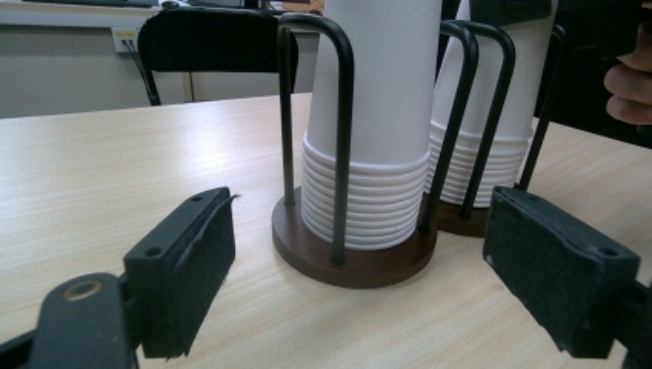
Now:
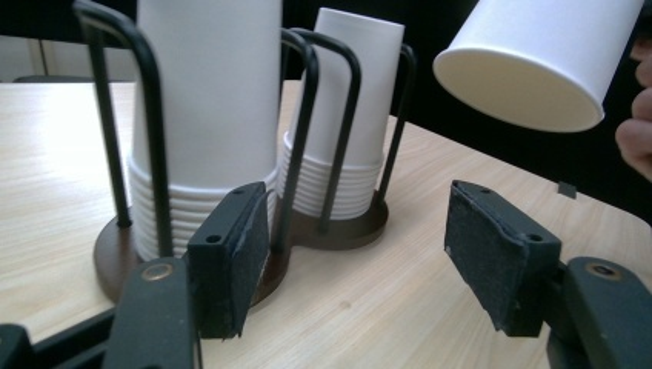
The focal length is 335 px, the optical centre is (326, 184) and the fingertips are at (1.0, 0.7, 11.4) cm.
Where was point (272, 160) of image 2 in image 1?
[426, 144]
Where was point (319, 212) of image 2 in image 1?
[461, 199]
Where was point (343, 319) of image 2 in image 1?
[499, 299]
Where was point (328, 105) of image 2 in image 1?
[479, 89]
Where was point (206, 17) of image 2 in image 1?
[386, 12]
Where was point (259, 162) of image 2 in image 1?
[415, 145]
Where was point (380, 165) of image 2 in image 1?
[525, 149]
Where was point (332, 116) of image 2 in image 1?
[480, 101]
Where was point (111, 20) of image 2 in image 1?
[315, 21]
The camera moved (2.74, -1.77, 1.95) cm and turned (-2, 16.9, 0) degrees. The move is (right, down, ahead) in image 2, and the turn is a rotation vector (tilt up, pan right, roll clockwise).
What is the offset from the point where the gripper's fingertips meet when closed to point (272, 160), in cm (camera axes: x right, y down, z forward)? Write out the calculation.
Match in image 1: (426, 144)
Lens distortion: small
Corrected for the turn = (426, 144) rotated by (2, -16.9, 0) degrees = (325, 134)
Shift in x = 325 − 272 = 53 px
Pixels from centre = 325 − 326 = -1 px
Depth = (focal length × move right − pixels from centre × move ahead) ÷ shift = (335 × 2.74 − (-1) × 1.95) ÷ 53 = (917.9 − (-1.95)) ÷ 53 = 919.85 ÷ 53 = 17.4 cm
Right of the camera = (x − centre x) × depth ÷ focal length = (272 − 326) × 17.4 ÷ 335 = -2.8 cm
Down from the camera = (y − centre y) × depth ÷ focal length = (160 − 184) × 17.4 ÷ 335 = -1.2 cm
Offset = (right, down, depth) − fingertips = (-2.8, -1.2, 17.4) − (1.0, 0.7, 11.4) = (-3.8, -1.9, 6.0) cm
Between the fingers? no
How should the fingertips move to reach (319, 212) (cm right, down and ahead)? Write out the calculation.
Match in image 1: (461, 199)
Lens distortion: small
Corrected for the turn = (461, 199) rotated by (2, -16.9, 0) degrees = (356, 187)
Shift in x = 356 − 319 = 37 px
Pixels from centre = 356 − 326 = 30 px
Depth = (focal length × move right − pixels from centre × move ahead) ÷ shift = (335 × 2.74 − 30 × 1.95) ÷ 37 = (917.9 − 58.5) ÷ 37 = 859.4 ÷ 37 = 23.2 cm
Right of the camera = (x − centre x) × depth ÷ focal length = (319 − 326) × 23.2 ÷ 335 = -0.5 cm
Down from the camera = (y − centre y) × depth ÷ focal length = (212 − 184) × 23.2 ÷ 335 = 1.9 cm
Offset = (right, down, depth) − fingertips = (-0.5, 1.9, 23.2) − (1.0, 0.7, 11.4) = (-1.5, 1.2, 11.8) cm
Between the fingers? no
